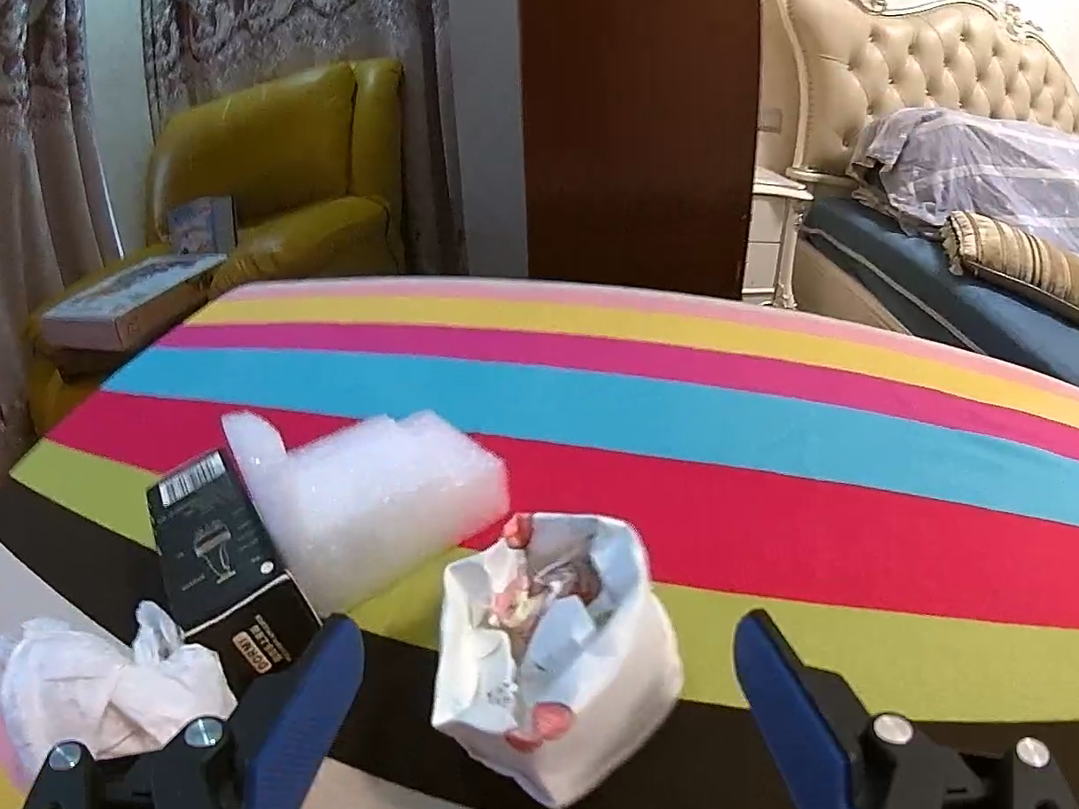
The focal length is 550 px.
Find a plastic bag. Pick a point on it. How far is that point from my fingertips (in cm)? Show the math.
Where the fingertips would meet: at (555, 630), depth ~ 12.9 cm
Plastic bag: at (553, 711), depth ~ 10.7 cm
Forward = object depth - fingertip depth = 10.7 - 12.9 = -2.2 cm
Right of the fingertips ~ -0.1 cm
Down from the fingertips ~ 1.2 cm
Total distance = sqrt(forward**2 + right**2 + down**2) = sqrt((-2.2)**2 + (-0.1)**2 + 1.2**2) = 2.5 cm
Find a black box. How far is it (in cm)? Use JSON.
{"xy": [233, 599], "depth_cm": 13.0}
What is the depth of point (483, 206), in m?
1.35
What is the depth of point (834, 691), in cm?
8.1
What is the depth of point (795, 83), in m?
1.28
